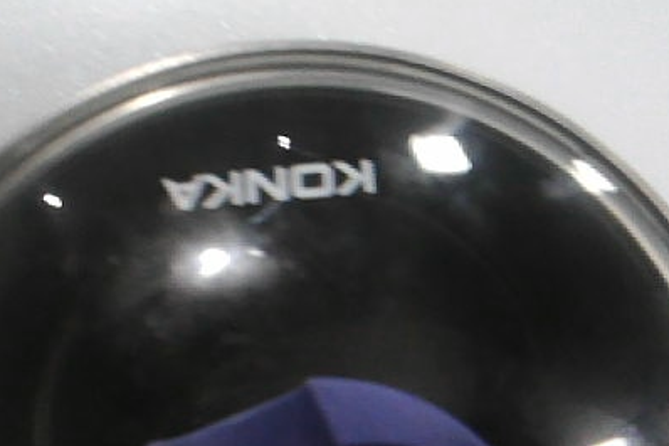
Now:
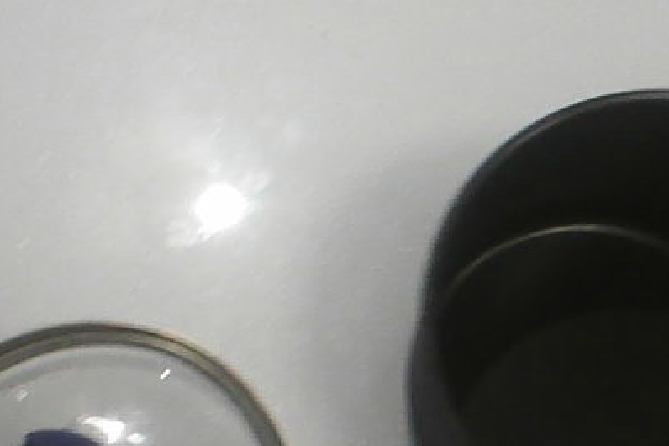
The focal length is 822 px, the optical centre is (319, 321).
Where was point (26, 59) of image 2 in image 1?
out of view
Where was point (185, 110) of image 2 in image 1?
out of view
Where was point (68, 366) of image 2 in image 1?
out of view
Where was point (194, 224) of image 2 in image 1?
out of view
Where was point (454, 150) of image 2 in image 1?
[73, 46]
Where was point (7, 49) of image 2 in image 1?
out of view
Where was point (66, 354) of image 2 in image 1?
out of view
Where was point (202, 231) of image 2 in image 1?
out of view
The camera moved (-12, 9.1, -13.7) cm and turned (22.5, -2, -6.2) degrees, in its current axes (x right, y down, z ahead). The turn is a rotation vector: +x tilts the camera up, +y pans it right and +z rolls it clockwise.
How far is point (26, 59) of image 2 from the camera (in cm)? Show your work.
Same point in image 1: out of view, so can't triangulate
Estimated depth: about 40.1 cm
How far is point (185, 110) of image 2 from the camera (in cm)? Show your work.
Same point in image 1: out of view, so can't triangulate
Estimated depth: about 39.3 cm
